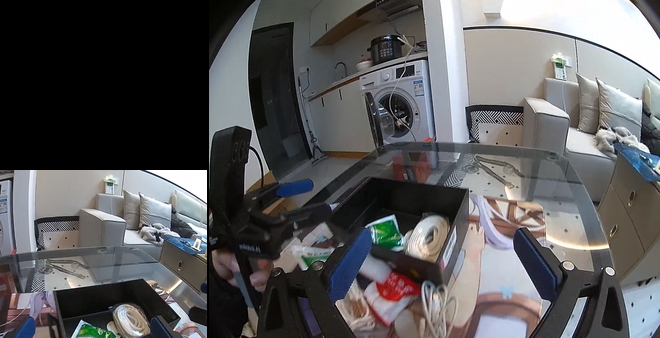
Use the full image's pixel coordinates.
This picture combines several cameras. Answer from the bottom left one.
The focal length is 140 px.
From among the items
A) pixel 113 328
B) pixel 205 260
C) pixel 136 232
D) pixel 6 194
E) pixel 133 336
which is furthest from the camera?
pixel 136 232

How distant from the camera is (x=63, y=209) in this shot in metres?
1.497

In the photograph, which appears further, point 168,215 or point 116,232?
point 168,215

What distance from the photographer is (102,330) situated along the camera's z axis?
8.21 inches

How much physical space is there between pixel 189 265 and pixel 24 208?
3.927ft

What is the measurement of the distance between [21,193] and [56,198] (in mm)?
621

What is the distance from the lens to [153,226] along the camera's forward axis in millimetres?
1344

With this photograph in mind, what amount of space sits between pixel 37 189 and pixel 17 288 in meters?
1.384

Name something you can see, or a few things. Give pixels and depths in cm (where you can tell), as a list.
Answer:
- black box [90,300]: 23.6 cm
- glass table [9,271]

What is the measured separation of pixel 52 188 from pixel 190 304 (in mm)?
1586

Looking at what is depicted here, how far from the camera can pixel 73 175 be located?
1372mm

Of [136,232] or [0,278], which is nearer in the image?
[0,278]

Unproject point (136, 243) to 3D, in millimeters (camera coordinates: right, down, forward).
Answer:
(272, -90, 1103)

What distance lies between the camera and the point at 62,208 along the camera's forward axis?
149.0 cm

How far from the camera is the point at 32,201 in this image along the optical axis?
1109 millimetres

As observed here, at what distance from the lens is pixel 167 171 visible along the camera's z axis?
1.753 meters

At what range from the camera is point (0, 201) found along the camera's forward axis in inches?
29.22

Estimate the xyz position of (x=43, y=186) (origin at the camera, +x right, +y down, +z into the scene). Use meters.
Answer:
(-0.639, -0.785, 1.306)
